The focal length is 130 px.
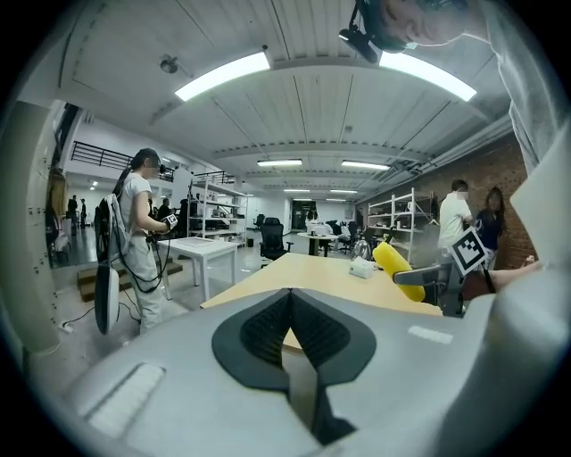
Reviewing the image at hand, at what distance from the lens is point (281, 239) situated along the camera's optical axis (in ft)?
9.254

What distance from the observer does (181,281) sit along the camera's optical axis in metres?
1.726

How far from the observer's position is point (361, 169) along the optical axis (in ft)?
12.525

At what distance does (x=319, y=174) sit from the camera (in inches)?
175.55

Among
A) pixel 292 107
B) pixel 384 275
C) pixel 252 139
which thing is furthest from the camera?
pixel 252 139

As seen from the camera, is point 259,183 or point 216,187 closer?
point 216,187

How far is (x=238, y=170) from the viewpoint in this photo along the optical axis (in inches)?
178.24

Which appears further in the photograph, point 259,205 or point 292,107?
point 259,205

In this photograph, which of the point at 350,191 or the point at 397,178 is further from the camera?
the point at 350,191

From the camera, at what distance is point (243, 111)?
1.811 meters

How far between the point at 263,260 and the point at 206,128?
332.4 cm

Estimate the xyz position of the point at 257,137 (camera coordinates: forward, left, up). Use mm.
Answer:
(2660, 653, 1908)

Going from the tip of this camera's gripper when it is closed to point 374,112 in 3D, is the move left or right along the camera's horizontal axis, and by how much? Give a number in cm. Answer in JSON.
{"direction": "right", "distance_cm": 138.7}

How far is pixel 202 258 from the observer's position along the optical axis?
1.029 m

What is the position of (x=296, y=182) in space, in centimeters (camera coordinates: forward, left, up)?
(512.3, -39.0, 160.6)

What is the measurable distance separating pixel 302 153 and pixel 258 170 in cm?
201.7

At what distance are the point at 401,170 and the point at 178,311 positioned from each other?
519.6 cm

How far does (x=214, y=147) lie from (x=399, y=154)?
14.776ft

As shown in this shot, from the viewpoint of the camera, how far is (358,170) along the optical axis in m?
3.940

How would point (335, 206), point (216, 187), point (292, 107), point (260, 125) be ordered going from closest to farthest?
1. point (292, 107)
2. point (260, 125)
3. point (216, 187)
4. point (335, 206)

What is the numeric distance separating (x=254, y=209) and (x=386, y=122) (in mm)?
5051

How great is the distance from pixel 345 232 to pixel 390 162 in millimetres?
2662

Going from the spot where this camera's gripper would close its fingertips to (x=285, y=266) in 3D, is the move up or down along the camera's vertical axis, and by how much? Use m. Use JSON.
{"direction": "down", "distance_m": 0.260}

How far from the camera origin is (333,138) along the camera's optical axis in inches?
98.39

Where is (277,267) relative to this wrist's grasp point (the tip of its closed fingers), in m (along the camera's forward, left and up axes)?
(0.803, 0.076, -0.256)

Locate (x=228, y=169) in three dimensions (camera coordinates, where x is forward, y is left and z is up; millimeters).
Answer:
(4084, 1925, 1807)

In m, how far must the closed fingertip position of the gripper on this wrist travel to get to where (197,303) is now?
1.900
